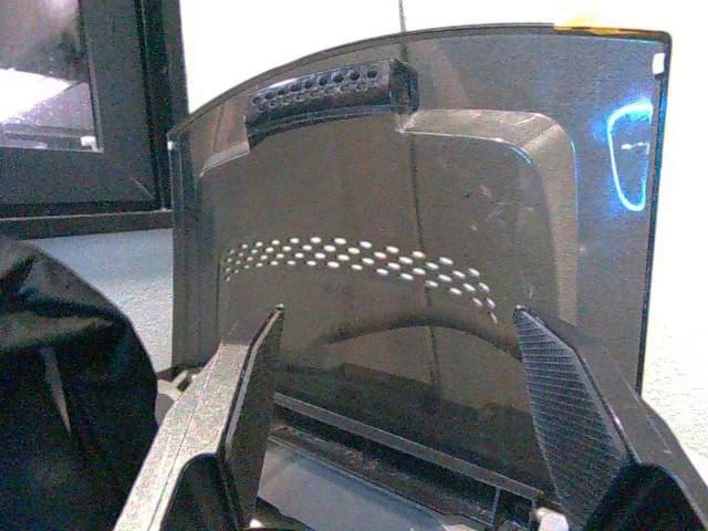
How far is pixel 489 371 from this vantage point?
277 millimetres

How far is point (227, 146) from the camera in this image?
0.394 meters

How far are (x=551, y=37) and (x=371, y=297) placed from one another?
195mm

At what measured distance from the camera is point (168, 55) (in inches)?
23.85

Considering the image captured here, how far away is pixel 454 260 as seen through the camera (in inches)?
10.97

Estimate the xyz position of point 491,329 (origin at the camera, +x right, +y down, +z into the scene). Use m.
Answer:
(0.084, 0.043, 0.272)

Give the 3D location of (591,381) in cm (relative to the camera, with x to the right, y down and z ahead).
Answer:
(4.1, 2.1, 7.7)

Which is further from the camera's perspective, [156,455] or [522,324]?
[522,324]

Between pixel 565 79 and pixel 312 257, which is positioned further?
pixel 312 257

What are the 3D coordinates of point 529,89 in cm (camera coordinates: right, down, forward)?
(9.4, -9.1, 23.9)

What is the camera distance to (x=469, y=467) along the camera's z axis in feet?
0.907

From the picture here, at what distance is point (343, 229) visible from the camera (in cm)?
32.9

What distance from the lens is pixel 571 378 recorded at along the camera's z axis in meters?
0.083

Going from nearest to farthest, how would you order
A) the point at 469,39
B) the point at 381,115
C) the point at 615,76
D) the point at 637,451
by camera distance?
the point at 637,451 → the point at 615,76 → the point at 469,39 → the point at 381,115

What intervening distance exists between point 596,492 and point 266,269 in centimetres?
34.0

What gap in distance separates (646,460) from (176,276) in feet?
1.515

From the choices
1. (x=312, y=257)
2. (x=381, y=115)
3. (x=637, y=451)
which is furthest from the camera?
(x=312, y=257)

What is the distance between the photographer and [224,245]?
42.1cm

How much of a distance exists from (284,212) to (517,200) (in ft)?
0.613

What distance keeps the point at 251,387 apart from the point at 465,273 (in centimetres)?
21.4

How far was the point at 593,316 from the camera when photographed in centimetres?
23.2

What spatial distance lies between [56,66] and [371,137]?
19.55 inches

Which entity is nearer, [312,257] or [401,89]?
[401,89]
